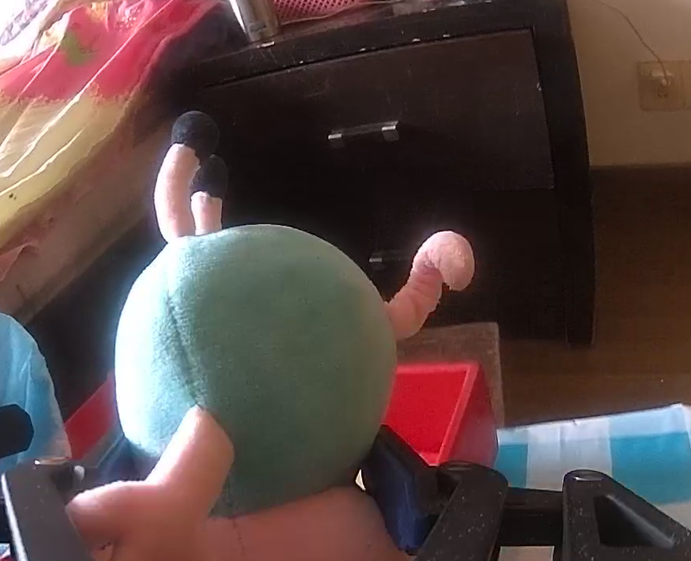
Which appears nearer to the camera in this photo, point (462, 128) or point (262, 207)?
point (462, 128)

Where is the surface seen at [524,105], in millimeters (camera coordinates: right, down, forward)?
(215, -203, 651)

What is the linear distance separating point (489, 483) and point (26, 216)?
594 millimetres

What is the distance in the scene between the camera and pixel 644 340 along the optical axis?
791 mm

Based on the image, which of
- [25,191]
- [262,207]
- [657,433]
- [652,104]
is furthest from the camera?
[652,104]

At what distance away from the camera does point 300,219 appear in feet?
2.771

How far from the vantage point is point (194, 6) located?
81.6 centimetres

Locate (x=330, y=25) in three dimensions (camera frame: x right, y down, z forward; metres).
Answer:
(-0.012, -0.335, 0.727)

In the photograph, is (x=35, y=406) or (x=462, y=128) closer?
(x=35, y=406)

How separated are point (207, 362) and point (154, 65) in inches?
29.05

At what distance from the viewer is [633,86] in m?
0.953

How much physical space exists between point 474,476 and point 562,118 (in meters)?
0.643

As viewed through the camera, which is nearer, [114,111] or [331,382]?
[331,382]

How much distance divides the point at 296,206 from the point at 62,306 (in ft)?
1.176

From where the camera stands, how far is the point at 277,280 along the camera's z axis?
0.378ft

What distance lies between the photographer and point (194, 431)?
0.099m

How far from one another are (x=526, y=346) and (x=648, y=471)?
542mm

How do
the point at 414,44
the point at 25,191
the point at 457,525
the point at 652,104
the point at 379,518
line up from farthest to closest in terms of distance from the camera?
the point at 652,104
the point at 414,44
the point at 25,191
the point at 379,518
the point at 457,525

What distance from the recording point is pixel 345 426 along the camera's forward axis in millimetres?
114

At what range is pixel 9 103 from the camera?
72.7 cm

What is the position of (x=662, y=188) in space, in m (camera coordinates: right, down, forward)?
(0.622, -0.179, 1.022)

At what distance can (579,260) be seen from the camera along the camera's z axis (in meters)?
0.745

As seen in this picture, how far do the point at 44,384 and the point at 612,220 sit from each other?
110.1cm
